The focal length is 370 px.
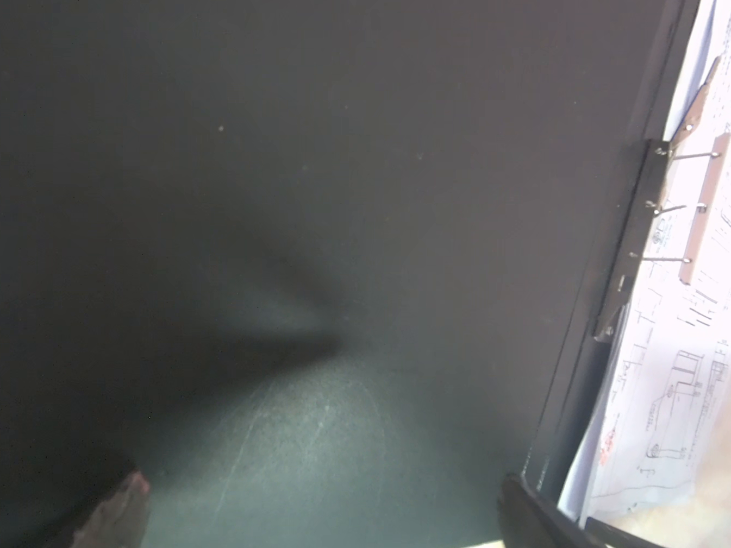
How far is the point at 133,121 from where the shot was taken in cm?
6.9

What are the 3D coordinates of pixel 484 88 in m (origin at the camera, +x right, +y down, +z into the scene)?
(0.036, -0.053, 0.121)

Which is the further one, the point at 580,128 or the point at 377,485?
the point at 580,128

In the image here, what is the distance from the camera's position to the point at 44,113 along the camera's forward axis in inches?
2.40

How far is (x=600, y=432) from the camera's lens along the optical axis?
21.0cm

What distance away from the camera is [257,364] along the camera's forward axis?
3.65 inches

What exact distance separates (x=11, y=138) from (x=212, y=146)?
35mm

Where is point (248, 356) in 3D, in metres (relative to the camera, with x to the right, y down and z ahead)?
(-0.031, 0.020, 0.091)

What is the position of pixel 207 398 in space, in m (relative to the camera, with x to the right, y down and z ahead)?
(-0.040, 0.029, 0.087)

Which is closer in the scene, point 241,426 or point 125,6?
point 125,6

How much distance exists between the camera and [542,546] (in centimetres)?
7.9

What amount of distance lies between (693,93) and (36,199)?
261 mm

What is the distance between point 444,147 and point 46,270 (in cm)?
10.6

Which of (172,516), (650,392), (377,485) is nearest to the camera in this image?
(172,516)

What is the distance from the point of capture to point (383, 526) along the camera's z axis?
0.428 feet

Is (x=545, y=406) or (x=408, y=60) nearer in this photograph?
(x=408, y=60)

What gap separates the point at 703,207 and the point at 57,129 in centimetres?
28.5

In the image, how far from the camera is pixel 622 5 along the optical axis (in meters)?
0.153

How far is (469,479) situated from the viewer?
0.154 meters

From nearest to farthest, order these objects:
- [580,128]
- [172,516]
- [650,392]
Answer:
[172,516], [580,128], [650,392]

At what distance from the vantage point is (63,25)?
61 millimetres

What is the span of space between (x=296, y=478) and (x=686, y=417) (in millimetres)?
292
